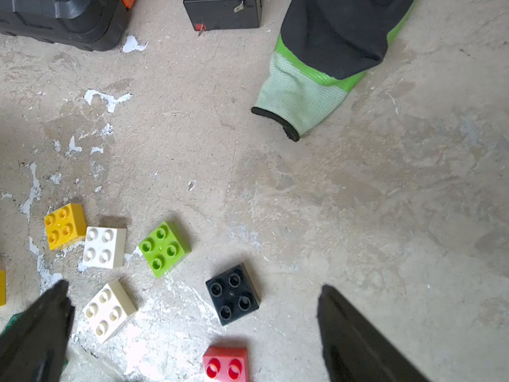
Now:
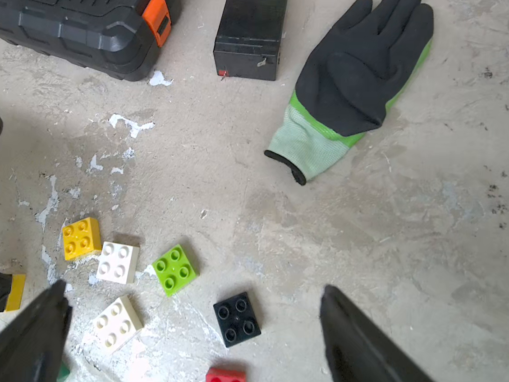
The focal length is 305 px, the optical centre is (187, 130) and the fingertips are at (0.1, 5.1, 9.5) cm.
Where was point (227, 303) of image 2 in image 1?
[220, 279]
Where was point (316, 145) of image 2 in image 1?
[308, 94]
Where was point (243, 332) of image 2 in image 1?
[239, 308]
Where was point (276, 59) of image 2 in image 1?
[255, 1]
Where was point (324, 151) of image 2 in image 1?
[318, 99]
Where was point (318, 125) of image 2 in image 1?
[310, 70]
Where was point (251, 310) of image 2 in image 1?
[248, 283]
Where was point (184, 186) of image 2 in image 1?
[168, 158]
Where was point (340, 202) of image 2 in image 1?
[340, 155]
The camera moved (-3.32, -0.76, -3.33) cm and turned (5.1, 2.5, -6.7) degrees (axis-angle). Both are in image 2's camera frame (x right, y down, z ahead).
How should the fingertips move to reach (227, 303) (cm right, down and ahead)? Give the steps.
In image 1: (220, 279)
Lens distortion: small
With the camera's turn undone = (220, 279) rotated by (-5.1, -2.5, 6.7) degrees = (188, 316)
Disparity in x = 188 - 227 = -39 px
Pixels from centre = 188 - 187 = 1 px
Depth = (focal length × move right - pixels from centre × move ahead) / disparity = (305 × (-3.32) - 1 × (-3.33)) / (-39) = (-1012.6 - (-3.33)) / (-39) = -1009.27 / (-39) = 25.9 cm
Right of the camera ≈ 3.4 cm
Down from the camera ≈ 13.7 cm
Offset = (right, down, depth) - fingertips = (3.4, 13.7, 25.9) - (0.1, 5.1, 9.5) = (3.3, 8.6, 16.4) cm
If I closed now, would that point be between the fingertips? no
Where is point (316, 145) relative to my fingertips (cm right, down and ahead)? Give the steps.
In image 1: (308, 94)
Lens distortion: small
With the camera's turn undone = (308, 94) rotated by (-5.1, -2.5, 6.7) degrees = (294, 135)
Disparity in x = 294 - 316 = -22 px
Pixels from centre = 294 - 187 = 107 px
Depth = (focal length × move right - pixels from centre × move ahead) / disparity = (305 × (-3.32) - 107 × (-3.33)) / (-22) = (-1012.6 - (-356.31)) / (-22) = -656.29 / (-22) = 29.8 cm
Right of the camera ≈ 12.6 cm
Down from the camera ≈ 1.3 cm
Offset = (right, down, depth) - fingertips = (12.6, 1.3, 29.8) - (0.1, 5.1, 9.5) = (12.5, -3.8, 20.3) cm
If I closed now, would that point be between the fingertips? no
